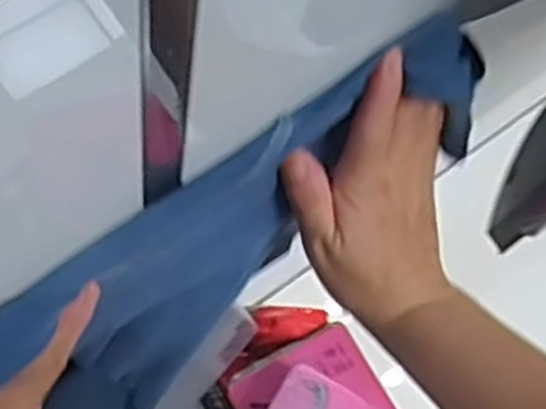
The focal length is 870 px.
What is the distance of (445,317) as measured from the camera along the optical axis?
1.436 ft

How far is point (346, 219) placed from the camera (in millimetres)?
446

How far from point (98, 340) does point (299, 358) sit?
19.2 cm

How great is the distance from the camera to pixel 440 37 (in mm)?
420

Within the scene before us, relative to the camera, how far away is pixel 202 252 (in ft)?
1.448

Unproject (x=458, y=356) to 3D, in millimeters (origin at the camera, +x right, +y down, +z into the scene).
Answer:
(89, 74, 431)

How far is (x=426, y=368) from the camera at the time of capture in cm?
44.1

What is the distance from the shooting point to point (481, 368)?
425mm

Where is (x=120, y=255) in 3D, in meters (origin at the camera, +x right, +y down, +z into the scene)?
(-0.066, 0.022, 0.368)

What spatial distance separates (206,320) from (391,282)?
0.338 feet

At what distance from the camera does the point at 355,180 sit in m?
0.445

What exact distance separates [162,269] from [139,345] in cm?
6.3

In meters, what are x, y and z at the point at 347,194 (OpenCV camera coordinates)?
(0.037, -0.005, 0.446)

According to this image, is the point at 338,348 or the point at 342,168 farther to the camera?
the point at 338,348

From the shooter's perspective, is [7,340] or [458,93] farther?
[458,93]

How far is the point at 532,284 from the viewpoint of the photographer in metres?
2.018

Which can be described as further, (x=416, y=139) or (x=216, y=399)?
(x=216, y=399)

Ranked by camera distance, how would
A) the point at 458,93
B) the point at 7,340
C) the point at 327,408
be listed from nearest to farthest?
the point at 7,340, the point at 458,93, the point at 327,408

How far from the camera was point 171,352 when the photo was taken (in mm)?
486

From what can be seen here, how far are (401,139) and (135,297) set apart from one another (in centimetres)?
15.5

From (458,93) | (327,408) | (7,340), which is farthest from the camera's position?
(327,408)

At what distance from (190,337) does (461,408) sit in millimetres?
149

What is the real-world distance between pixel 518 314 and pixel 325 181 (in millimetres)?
1678
